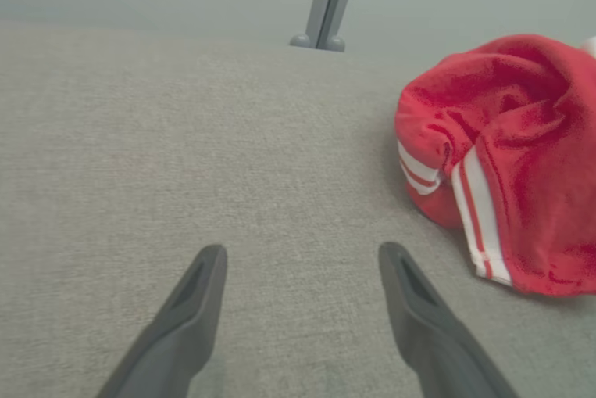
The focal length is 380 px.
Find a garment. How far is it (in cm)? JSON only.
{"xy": [543, 164], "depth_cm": 18.6}
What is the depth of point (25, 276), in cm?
14.9
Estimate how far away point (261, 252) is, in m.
0.18
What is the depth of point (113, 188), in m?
0.19
